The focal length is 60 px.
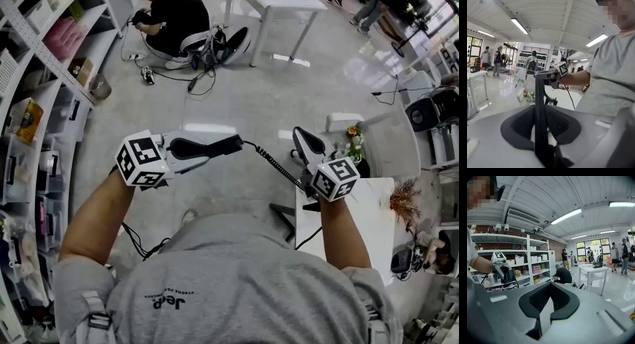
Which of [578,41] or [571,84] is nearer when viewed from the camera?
[571,84]

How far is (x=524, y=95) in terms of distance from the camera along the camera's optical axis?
113.6 centimetres

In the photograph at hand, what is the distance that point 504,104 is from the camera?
1.281 metres

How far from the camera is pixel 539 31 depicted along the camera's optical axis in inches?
94.87

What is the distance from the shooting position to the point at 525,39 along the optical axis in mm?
3237

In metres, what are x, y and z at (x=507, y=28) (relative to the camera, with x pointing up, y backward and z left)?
(3.023, -1.826, 2.241)

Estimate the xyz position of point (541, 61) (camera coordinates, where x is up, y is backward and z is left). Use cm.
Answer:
(137.2, -337.7, 52.9)

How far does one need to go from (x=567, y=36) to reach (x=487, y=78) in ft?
15.973

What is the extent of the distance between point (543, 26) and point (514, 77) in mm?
3385

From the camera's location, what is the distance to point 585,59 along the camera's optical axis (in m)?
4.747

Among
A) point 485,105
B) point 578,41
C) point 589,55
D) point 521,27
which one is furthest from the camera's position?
point 589,55

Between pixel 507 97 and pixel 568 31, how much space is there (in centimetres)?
360.9

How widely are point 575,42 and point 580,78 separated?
3.770 m

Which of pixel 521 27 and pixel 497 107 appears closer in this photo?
pixel 497 107

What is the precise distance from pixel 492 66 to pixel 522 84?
3749mm

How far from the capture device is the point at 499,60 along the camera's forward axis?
7.293 ft

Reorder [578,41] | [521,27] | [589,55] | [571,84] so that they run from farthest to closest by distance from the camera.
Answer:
[589,55], [578,41], [521,27], [571,84]

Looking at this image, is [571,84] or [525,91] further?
[525,91]

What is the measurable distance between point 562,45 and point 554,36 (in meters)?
0.868

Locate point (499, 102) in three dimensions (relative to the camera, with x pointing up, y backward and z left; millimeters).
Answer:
(-565, -1261, 1403)

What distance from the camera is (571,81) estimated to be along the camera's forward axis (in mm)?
411

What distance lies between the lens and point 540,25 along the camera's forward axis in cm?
188.7

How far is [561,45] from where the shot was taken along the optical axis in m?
3.458
